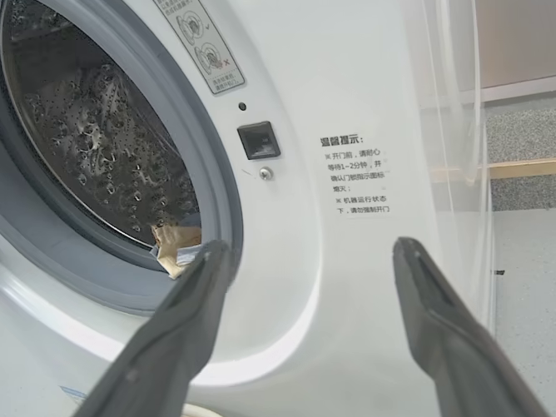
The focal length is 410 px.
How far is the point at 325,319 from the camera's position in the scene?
290 mm

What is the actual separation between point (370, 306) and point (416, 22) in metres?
0.172

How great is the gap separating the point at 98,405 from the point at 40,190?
19.29 inches

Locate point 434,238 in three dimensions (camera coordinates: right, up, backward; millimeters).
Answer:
(85, -16, -217)

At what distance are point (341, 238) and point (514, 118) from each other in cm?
95.0

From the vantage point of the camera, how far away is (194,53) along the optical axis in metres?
0.235

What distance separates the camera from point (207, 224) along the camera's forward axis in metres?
0.311

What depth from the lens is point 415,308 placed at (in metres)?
0.084

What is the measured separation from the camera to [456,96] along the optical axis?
283 millimetres

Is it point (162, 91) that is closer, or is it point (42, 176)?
point (162, 91)

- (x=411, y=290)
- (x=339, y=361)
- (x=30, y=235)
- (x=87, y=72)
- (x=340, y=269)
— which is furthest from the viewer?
(x=87, y=72)

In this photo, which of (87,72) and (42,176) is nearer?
(42,176)

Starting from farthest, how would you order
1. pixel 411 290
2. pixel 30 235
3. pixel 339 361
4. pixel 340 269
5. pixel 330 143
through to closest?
pixel 30 235 > pixel 339 361 > pixel 340 269 > pixel 330 143 > pixel 411 290

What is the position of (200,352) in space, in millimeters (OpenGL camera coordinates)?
(-16, -29, -86)

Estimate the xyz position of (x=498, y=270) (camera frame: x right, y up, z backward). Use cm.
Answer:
(40.9, -11.5, -73.5)

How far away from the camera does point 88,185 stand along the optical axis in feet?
1.759

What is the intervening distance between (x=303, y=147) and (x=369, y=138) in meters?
0.037

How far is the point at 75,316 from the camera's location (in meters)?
0.510

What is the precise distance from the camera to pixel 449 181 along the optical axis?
0.245m

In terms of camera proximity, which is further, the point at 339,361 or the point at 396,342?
the point at 339,361

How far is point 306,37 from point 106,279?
0.382m

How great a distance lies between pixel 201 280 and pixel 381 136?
0.437 feet

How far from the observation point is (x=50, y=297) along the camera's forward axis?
510mm
